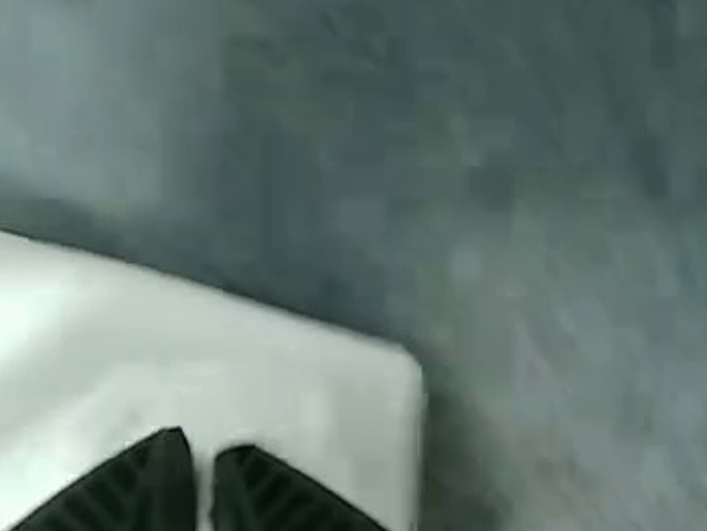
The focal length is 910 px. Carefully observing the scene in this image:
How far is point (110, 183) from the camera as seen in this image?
0.574 feet

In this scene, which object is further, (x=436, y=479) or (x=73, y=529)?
(x=436, y=479)

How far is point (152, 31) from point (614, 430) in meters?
0.113

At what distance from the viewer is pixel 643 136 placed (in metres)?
0.164

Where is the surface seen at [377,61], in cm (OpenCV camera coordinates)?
(0.4, -3.6, 16.6)

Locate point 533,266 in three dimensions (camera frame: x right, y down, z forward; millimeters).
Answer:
(32, 0, 170)

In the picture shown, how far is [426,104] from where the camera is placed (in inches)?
6.55

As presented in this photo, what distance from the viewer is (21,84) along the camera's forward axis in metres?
0.174

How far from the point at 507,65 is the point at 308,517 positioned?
0.294ft

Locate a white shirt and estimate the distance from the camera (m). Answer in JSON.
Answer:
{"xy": [96, 359], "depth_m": 0.165}

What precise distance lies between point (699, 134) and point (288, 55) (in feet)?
0.235

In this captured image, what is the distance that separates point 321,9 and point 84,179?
5.6cm

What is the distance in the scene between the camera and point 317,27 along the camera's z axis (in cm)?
16.6

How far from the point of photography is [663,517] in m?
0.176

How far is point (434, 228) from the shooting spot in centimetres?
17.1

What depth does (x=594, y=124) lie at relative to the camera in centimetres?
16.4
